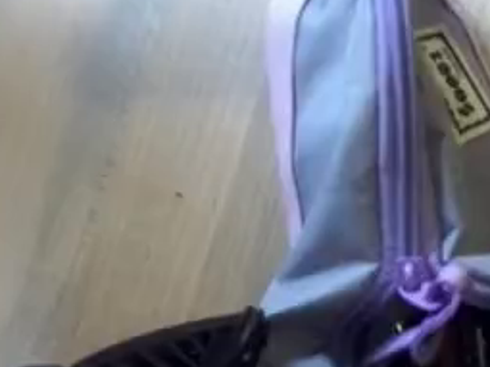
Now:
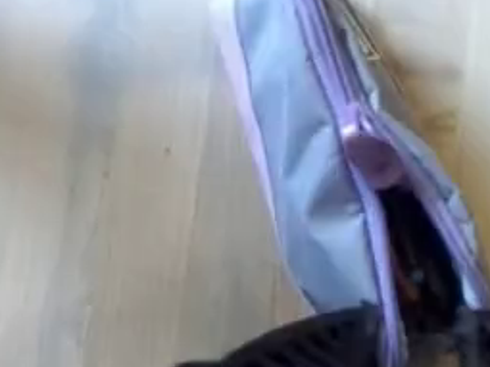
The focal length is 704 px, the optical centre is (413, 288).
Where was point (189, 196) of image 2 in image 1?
[196, 264]
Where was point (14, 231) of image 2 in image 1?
out of view
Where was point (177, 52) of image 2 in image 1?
[217, 62]
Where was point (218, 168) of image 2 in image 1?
[242, 230]
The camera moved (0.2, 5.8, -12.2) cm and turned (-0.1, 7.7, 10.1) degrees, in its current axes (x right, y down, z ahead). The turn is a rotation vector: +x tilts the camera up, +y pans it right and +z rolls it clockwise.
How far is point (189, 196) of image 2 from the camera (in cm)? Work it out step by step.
Same point in image 1: (196, 264)
Lens distortion: small
Corrected for the turn = (196, 264) rotated by (0.1, -7.7, -10.1) degrees = (87, 311)
Parallax in y = 311 - 196 = 115 px
Pixels from centre = 311 - 288 = 23 px
Depth = (focal length * move down - pixels from centre * move ahead) / parallax = (704 * 5.8 - 23 * (-12.2)) / 115 = (4083.2 - (-280.6)) / 115 = 4363.8 / 115 = 37.9 cm
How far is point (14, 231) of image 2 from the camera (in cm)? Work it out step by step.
Same point in image 1: out of view, so can't triangulate
Depth ~ 36.5 cm
